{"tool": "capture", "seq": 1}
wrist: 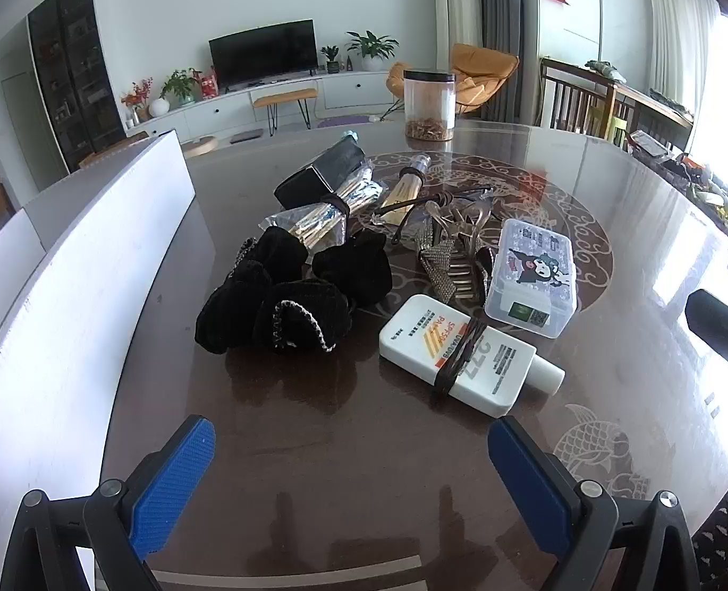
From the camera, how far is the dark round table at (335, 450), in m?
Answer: 0.156 m
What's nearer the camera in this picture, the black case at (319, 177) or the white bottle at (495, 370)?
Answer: the white bottle
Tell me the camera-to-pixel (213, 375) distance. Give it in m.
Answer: 0.192 m
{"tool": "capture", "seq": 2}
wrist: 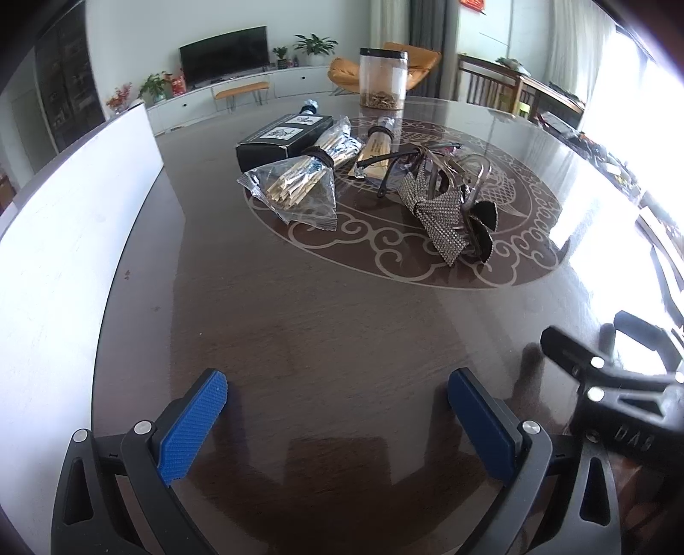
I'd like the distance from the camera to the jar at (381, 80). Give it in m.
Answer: 0.339 m
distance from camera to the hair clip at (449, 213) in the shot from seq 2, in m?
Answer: 0.144 m
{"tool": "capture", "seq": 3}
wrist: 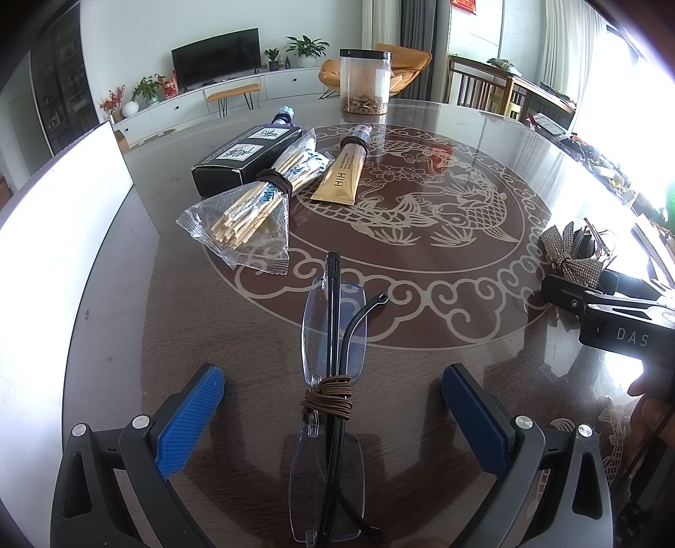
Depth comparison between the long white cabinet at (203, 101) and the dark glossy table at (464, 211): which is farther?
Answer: the long white cabinet
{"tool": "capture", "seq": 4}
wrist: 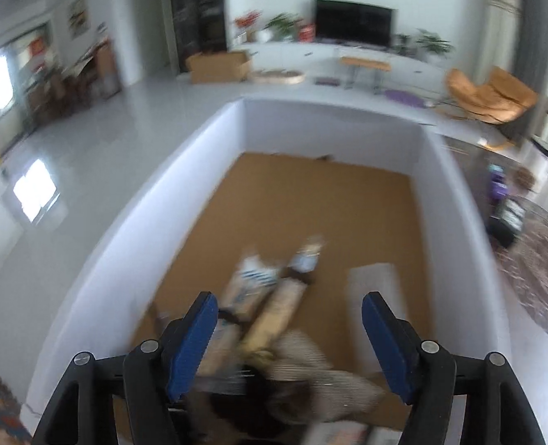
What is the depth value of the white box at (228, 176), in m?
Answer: 0.334 m
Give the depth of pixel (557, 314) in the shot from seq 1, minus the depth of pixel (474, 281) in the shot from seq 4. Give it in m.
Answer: 0.052 m
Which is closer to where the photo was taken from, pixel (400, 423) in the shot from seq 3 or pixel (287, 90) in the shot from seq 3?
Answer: pixel (400, 423) in the shot from seq 3
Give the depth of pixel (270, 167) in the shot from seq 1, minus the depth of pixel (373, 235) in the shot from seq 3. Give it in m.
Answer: 0.260 m
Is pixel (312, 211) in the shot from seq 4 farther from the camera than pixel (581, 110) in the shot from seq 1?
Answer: nope
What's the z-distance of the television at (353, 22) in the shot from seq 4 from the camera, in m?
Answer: 1.997 m
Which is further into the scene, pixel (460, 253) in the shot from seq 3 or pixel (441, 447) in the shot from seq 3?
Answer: pixel (460, 253) in the shot from seq 3
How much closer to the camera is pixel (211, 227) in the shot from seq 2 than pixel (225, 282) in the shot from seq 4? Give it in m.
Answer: 0.045 m
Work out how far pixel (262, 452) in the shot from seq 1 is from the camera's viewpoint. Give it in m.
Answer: 0.155 m
